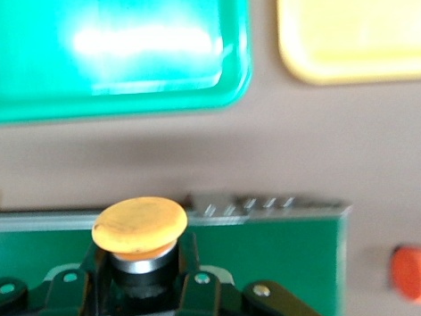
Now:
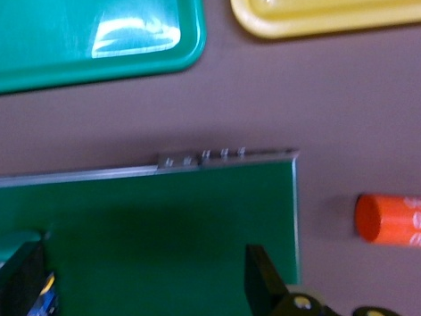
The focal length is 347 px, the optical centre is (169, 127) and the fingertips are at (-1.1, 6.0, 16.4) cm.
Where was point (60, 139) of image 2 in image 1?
[83, 173]
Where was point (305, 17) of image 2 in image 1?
[354, 62]
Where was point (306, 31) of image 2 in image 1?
[355, 77]
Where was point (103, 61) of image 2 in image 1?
[136, 95]
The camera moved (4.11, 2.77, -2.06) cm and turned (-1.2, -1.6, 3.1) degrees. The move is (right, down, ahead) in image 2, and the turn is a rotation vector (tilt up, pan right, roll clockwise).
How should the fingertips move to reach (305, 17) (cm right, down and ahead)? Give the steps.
In image 1: (354, 62)
Lens distortion: small
Without the rotation = (354, 62) rotated by (1.2, 1.6, -3.1) degrees = (363, 43)
Disparity in x = 363 - 305 = 58 px
Pixels from centre = 363 - 169 = 194 px
Depth = (focal length * move right - pixels from centre * move ahead) / disparity = (347 * 4.11 - 194 * (-2.06)) / 58 = (1426.17 - (-399.64)) / 58 = 1825.81 / 58 = 31.5 cm
Right of the camera = (x - centre x) * depth / focal length = (305 - 169) * 31.5 / 347 = 12.3 cm
Down from the camera = (y - centre y) * depth / focal length = (17 - 127) * 31.5 / 347 = -10.0 cm
From the fingertips = (right, down, depth) - fingertips = (12.3, -10.0, 31.5) - (-1.1, 6.0, 16.4) = (13.4, -16.0, 15.1) cm
Between the fingers? no
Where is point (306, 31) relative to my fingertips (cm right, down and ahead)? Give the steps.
In image 1: (355, 77)
Lens distortion: small
Without the rotation = (355, 77) rotated by (1.2, 1.6, -3.1) degrees = (365, 58)
Disparity in x = 365 - 306 = 59 px
Pixels from centre = 365 - 169 = 196 px
Depth = (focal length * move right - pixels from centre * move ahead) / disparity = (347 * 4.11 - 196 * (-2.06)) / 59 = (1426.17 - (-403.76)) / 59 = 1829.93 / 59 = 31.0 cm
Right of the camera = (x - centre x) * depth / focal length = (306 - 169) * 31.0 / 347 = 12.2 cm
Down from the camera = (y - centre y) * depth / focal length = (31 - 127) * 31.0 / 347 = -8.6 cm
From the fingertips = (right, down, depth) - fingertips = (12.2, -8.6, 31.0) - (-1.1, 6.0, 16.4) = (13.3, -14.6, 14.6) cm
Between the fingers? no
